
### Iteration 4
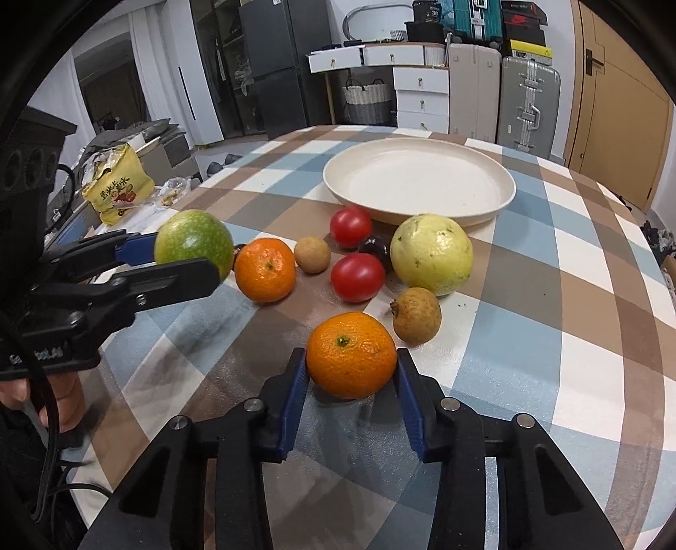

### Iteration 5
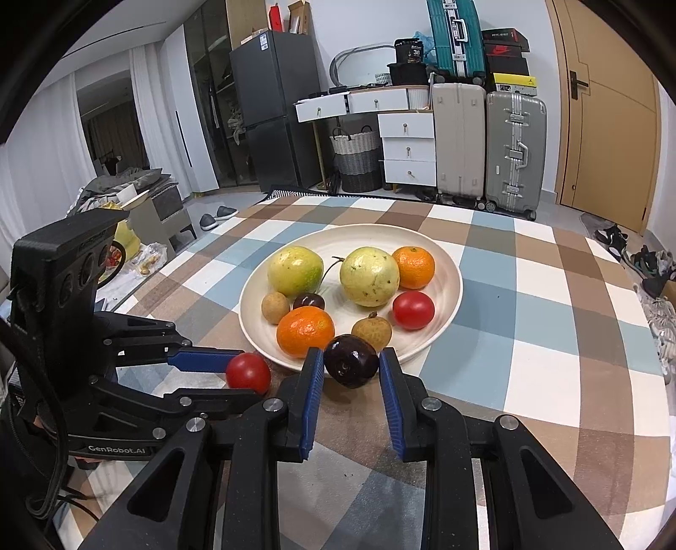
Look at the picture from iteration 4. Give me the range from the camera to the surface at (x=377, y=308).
The camera is 7.4 inches from the surface at (x=377, y=308).

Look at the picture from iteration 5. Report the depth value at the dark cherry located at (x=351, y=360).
Approximately 4.9 inches.

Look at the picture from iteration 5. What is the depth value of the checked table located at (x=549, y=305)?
It's roughly 9.0 inches from the lens.

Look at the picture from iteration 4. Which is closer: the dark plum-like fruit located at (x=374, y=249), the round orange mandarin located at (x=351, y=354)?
The round orange mandarin, by the look of it.

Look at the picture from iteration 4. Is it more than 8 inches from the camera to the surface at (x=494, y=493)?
Nope

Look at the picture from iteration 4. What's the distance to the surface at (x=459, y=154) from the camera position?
Somewhere near 12.6 inches.

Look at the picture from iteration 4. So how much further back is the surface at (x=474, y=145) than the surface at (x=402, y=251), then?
Roughly 9.6 inches farther from the camera.

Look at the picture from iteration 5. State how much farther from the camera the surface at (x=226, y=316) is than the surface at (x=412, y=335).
It's 2.4 inches deeper.

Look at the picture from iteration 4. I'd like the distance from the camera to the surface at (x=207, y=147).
Close to 116.2 inches.

